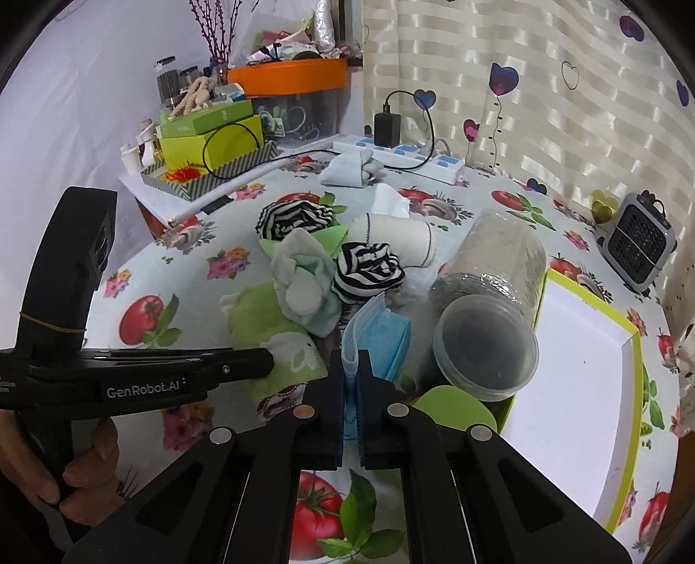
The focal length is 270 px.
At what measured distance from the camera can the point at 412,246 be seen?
234mm

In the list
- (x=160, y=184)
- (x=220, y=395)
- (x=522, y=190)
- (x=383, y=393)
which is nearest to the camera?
(x=383, y=393)

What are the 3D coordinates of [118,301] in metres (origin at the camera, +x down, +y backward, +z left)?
(0.013, -0.244, 0.283)

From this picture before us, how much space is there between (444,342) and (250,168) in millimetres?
491

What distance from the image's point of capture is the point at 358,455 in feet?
0.491

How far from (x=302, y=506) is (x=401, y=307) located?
0.177 metres

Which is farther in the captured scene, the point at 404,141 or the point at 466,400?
the point at 404,141

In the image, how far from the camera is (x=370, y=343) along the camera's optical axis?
0.156 meters

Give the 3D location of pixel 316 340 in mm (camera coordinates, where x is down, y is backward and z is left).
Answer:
(38, -205, 22)

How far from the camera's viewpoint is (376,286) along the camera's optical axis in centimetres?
19.0

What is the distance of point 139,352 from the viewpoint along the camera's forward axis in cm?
13.3

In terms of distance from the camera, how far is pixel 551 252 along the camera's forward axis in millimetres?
286

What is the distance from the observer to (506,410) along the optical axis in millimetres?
132

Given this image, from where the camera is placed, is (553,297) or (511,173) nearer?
(553,297)

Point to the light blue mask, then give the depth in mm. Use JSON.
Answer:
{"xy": [378, 339], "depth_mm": 159}

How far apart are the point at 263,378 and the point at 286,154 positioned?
0.513m

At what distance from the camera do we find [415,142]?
51.8cm

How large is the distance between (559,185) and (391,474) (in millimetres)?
552
